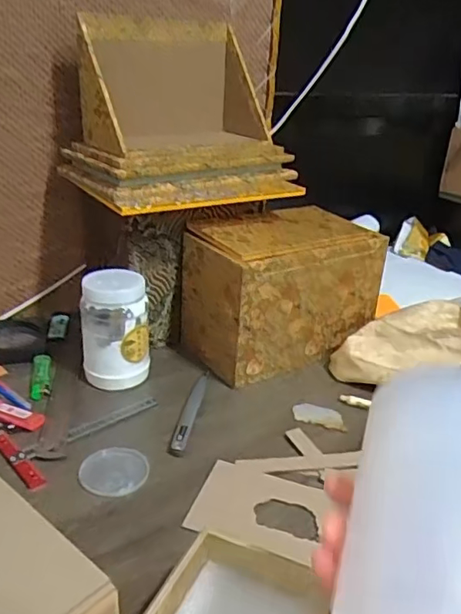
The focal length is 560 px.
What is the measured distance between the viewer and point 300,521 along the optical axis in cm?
49.8

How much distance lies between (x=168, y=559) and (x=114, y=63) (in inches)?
22.52

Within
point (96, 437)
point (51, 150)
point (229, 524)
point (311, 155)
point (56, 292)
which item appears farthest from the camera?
point (311, 155)

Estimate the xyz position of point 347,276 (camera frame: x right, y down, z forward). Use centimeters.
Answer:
(15.0, -4.0, 71.8)

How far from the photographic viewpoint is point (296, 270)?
66.2cm

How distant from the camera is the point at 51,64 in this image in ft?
2.277

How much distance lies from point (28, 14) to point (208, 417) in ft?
1.683

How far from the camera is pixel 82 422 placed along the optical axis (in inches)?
23.70

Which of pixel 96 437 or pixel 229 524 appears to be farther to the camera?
pixel 96 437

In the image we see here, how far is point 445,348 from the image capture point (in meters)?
0.705

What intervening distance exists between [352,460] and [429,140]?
3.002 ft

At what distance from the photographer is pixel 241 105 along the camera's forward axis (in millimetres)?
765

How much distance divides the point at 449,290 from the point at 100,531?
836 mm

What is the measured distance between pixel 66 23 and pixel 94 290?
1.103ft

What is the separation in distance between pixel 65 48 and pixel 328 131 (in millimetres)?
551

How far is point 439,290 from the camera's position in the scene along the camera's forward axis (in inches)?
42.52

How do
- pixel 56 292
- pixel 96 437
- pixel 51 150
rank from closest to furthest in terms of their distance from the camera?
1. pixel 96 437
2. pixel 51 150
3. pixel 56 292

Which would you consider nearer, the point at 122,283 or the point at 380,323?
the point at 122,283

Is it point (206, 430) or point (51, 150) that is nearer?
point (206, 430)

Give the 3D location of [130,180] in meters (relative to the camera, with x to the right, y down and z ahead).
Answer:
(-0.110, -0.139, 0.617)

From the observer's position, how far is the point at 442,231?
1.368m

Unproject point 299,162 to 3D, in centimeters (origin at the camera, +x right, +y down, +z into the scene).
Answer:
(14.0, -29.2, 113.2)

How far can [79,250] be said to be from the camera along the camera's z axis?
2.627ft
